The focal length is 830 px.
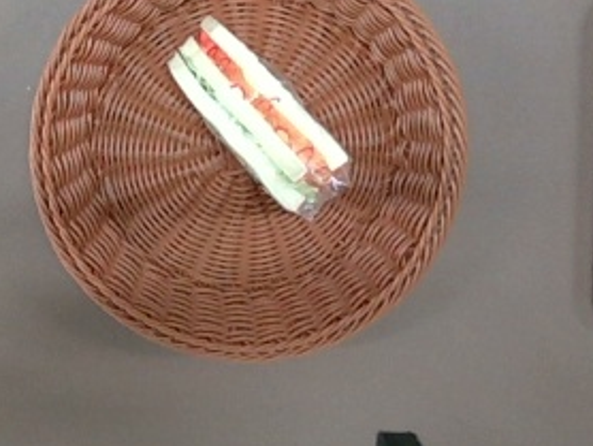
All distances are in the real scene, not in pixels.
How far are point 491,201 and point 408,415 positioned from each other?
18.1 cm

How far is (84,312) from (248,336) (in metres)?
0.132

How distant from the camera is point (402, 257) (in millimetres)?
598

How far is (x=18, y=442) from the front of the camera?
650mm

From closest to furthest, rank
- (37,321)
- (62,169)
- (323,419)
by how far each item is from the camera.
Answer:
(62,169) → (37,321) → (323,419)

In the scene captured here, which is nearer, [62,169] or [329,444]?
[62,169]

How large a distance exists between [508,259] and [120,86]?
0.320 meters

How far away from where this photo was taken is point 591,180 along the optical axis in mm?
645

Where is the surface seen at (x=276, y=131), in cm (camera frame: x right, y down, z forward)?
(-1.3, -5.6, 50.5)

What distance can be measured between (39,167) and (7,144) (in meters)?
0.064

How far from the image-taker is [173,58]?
560mm

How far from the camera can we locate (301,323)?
60.7 cm

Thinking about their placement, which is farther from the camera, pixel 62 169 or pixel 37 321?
pixel 37 321

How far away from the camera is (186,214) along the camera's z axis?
61.1 cm

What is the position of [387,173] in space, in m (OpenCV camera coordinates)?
(0.064, -0.036, 0.613)

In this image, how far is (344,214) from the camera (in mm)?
622

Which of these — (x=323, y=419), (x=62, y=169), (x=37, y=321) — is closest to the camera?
(x=62, y=169)

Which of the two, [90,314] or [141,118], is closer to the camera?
[141,118]

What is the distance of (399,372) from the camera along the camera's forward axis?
26.26 inches

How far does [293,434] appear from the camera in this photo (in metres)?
0.671

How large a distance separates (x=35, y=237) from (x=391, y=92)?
28.5cm

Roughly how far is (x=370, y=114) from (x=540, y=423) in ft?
0.945

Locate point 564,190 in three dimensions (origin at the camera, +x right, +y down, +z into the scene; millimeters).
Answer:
(198, -25, 644)
